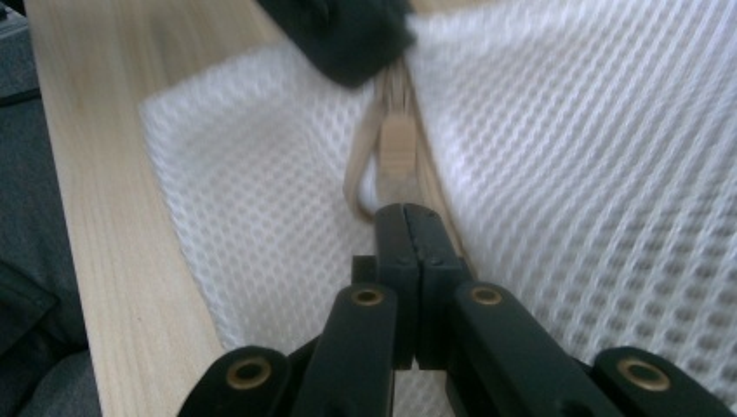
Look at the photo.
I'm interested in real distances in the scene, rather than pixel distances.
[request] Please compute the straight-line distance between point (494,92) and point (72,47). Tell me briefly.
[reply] Close to 20.5 cm.
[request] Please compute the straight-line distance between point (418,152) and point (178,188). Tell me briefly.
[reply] Close to 10.2 cm.
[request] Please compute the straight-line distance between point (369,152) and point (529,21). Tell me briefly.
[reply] Close to 9.2 cm.
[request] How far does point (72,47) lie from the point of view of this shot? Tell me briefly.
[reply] Depth: 18.8 cm.
